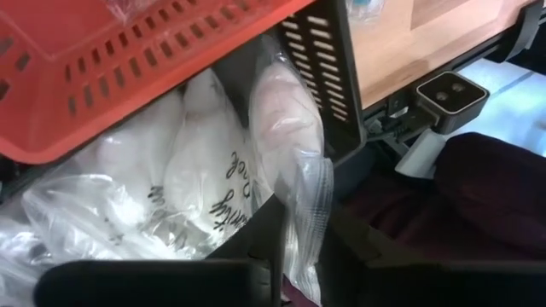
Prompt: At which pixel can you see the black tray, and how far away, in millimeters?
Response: (x=328, y=77), 167mm

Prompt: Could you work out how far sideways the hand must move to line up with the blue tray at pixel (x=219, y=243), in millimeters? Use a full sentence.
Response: I'd need a view that shows the blue tray, and this one doesn't.

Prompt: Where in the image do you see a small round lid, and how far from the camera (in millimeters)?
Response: The camera can't see the small round lid from here.

